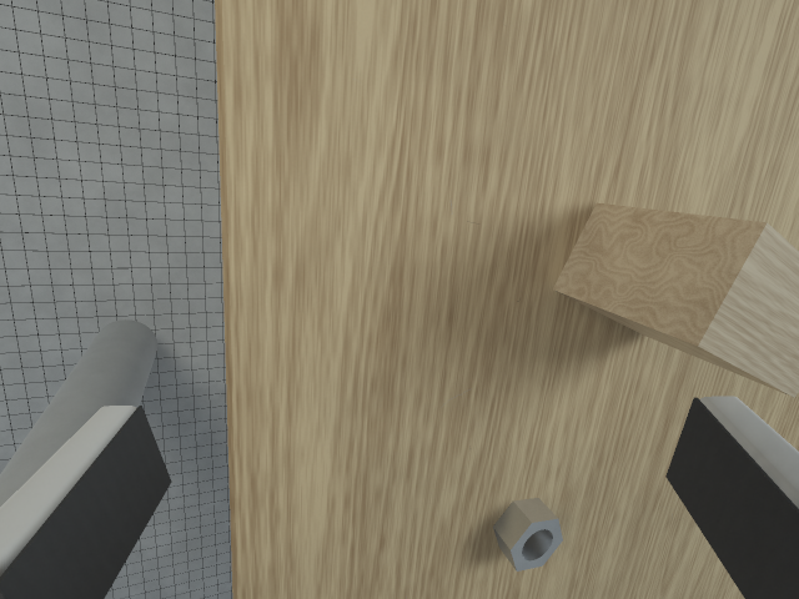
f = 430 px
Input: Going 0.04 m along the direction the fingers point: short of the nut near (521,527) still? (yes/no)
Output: Yes.
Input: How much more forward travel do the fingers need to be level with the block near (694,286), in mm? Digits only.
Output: 75
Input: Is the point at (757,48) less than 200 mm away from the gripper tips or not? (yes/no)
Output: No.
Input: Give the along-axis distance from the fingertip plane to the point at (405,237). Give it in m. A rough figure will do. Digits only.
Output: 0.10
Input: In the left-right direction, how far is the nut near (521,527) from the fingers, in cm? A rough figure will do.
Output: right 6
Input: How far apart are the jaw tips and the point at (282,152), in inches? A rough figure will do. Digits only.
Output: 4
